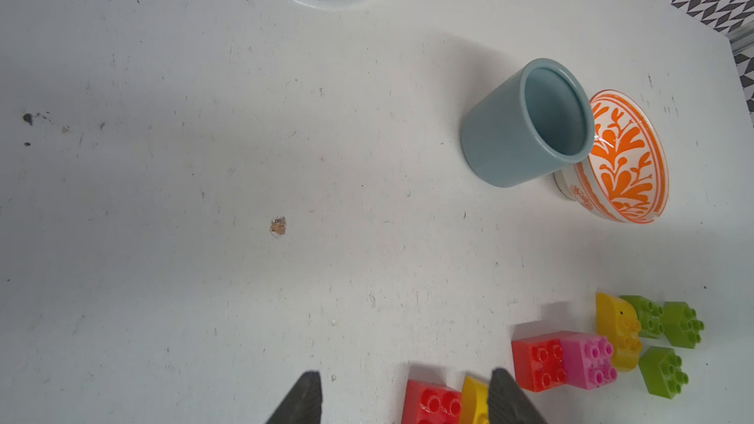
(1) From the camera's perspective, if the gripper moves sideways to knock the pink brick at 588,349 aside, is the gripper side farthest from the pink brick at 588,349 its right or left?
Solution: left
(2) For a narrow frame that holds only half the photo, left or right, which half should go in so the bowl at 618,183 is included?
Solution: right
